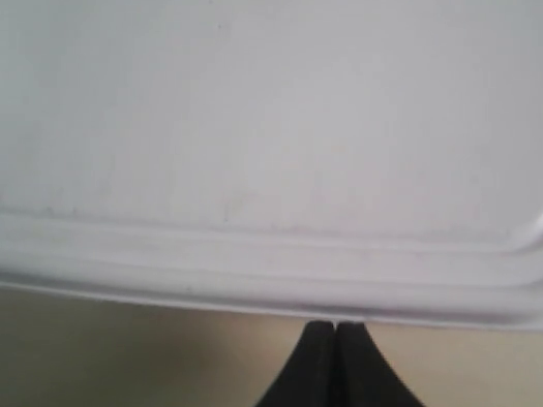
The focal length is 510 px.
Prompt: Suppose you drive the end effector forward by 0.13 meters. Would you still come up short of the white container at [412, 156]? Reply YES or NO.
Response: NO

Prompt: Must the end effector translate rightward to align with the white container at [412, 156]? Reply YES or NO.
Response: YES

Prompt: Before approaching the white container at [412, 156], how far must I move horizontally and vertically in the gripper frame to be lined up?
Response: right: 0.025 meters, then up: 0.036 meters

